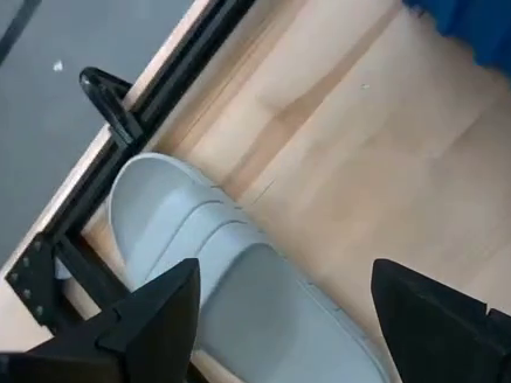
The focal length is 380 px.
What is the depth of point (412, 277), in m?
0.092
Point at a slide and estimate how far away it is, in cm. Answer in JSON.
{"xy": [240, 298], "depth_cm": 27.9}
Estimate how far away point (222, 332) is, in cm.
28.2
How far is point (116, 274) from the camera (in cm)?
33.4
